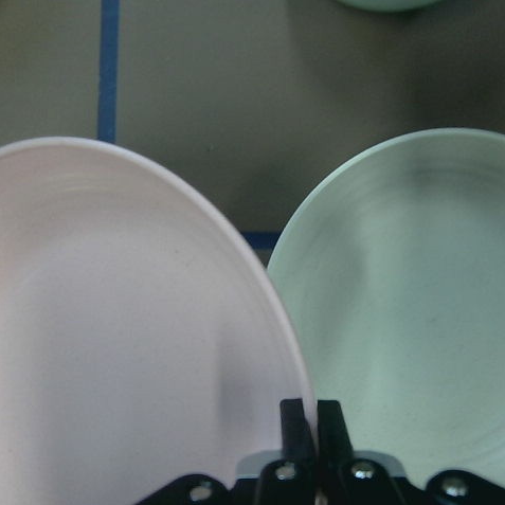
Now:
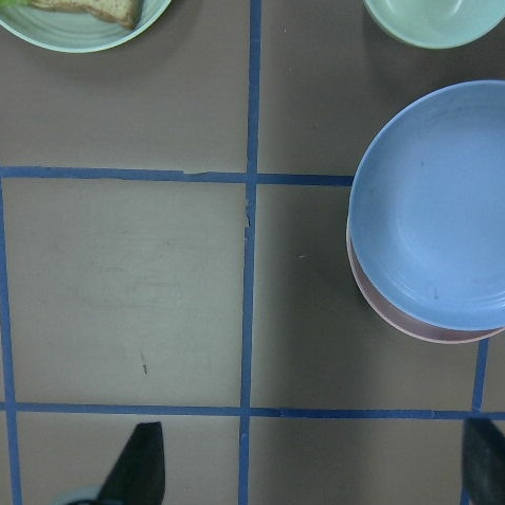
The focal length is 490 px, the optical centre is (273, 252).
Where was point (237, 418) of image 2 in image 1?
out of view
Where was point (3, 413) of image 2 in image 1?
out of view
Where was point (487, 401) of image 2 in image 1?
out of view
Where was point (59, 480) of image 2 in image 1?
out of view
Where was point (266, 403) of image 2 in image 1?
out of view
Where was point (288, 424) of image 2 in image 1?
out of view
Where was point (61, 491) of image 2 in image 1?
out of view
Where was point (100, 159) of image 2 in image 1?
out of view
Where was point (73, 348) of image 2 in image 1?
out of view
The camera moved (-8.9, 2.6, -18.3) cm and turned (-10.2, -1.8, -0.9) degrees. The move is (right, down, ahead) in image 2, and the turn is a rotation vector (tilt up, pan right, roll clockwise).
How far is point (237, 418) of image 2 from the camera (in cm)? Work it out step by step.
Same point in image 1: out of view, so can't triangulate
Depth by eye ≈ 51.8 cm
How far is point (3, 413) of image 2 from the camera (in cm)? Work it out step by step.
Same point in image 1: out of view, so can't triangulate
Depth by eye ≈ 51.6 cm
